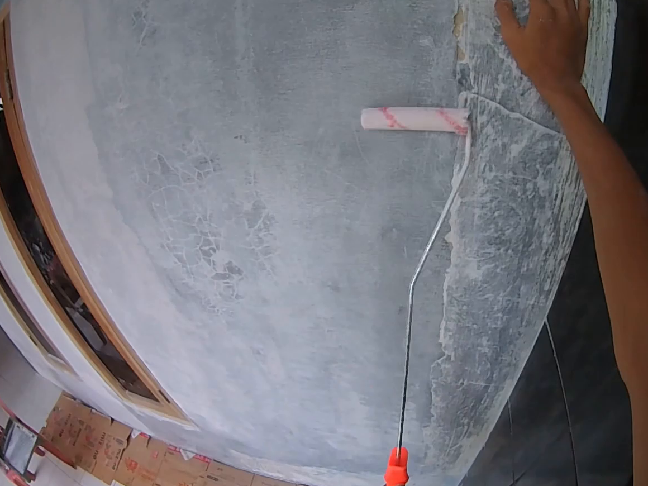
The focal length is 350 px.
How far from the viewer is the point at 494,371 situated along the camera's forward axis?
1.864ft

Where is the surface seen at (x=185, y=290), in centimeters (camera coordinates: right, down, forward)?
(-28.0, 8.6, 64.8)

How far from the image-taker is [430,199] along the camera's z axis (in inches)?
16.22

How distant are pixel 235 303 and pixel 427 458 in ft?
2.459

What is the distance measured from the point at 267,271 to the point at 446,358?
0.358 metres

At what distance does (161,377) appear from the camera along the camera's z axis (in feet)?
3.229

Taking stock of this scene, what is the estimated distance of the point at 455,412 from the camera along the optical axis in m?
0.678

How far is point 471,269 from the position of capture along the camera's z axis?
45.6cm

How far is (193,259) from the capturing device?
591 mm

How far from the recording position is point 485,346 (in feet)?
1.755

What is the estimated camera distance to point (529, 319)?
475 mm

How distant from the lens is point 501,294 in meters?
0.466

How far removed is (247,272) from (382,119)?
34.5 centimetres

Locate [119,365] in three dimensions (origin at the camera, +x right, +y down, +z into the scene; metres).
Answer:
(-1.857, 0.989, 2.502)

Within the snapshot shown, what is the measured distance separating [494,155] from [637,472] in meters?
0.352

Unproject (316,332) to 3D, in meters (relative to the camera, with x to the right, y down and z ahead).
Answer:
(-0.015, 0.164, 0.620)

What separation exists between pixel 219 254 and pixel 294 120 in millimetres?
272
